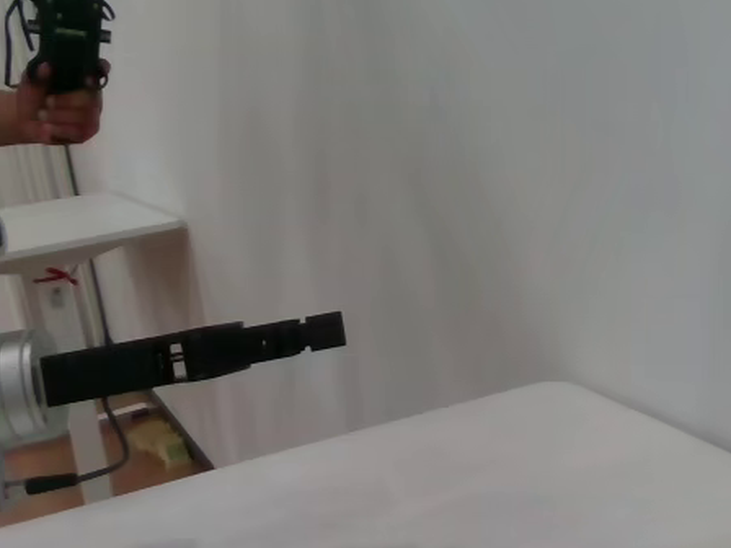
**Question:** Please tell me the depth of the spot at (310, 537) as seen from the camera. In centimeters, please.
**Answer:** 68.3 cm

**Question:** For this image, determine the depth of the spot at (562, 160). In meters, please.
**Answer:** 0.823 m

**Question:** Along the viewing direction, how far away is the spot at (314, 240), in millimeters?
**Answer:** 1369 mm

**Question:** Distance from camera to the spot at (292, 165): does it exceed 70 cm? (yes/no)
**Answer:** Yes

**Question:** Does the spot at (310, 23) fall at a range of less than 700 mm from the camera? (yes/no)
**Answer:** No

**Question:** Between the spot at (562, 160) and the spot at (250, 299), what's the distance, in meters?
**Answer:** 0.946 m

